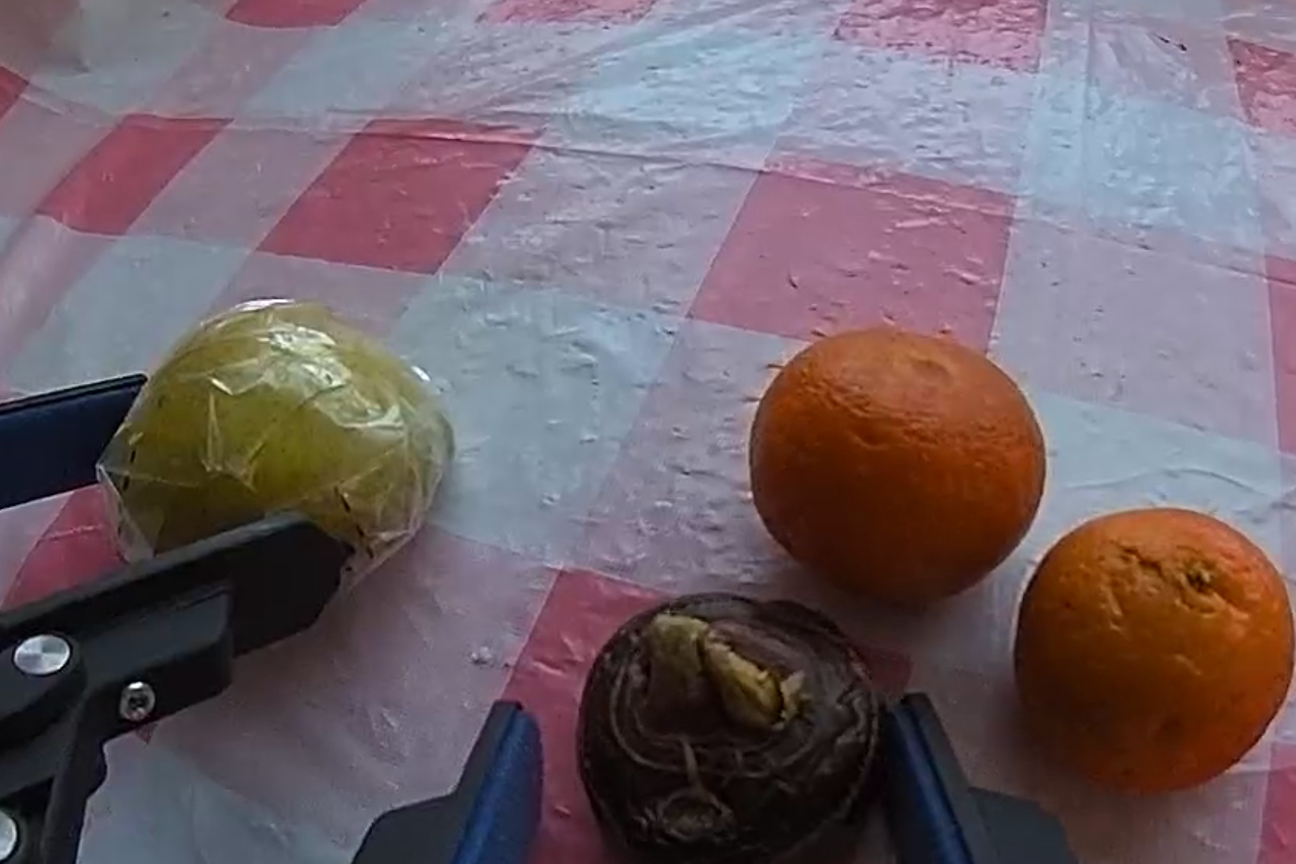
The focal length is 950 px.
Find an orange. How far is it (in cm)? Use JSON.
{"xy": [894, 448], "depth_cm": 11.9}
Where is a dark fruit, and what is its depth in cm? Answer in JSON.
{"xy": [732, 719], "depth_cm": 10.8}
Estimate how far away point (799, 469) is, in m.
0.126
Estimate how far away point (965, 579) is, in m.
0.125
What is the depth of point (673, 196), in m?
0.201
